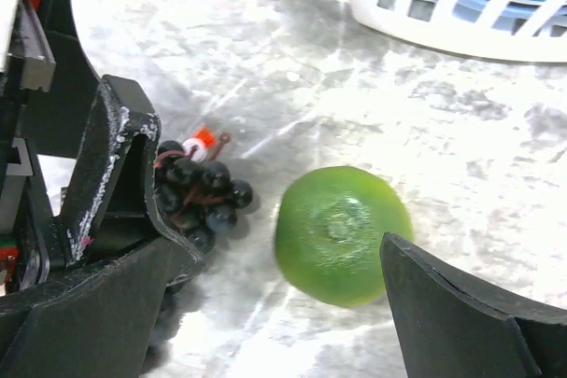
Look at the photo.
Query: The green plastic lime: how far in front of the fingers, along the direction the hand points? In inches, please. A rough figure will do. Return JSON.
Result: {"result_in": 1}
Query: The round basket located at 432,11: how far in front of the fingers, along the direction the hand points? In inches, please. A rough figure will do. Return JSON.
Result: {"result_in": 5}
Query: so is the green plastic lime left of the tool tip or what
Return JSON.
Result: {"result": false}
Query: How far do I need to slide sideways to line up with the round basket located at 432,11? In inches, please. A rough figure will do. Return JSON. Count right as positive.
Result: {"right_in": 3}
